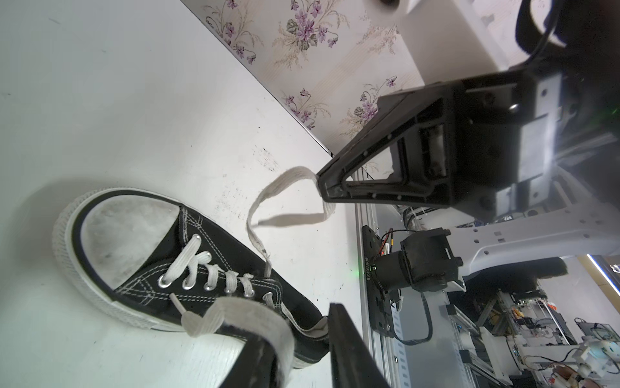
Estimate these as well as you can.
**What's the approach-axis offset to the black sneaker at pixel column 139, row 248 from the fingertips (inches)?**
2.0 inches along the approach axis.

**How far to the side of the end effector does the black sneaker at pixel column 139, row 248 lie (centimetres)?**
Close to 11.2 centimetres left.

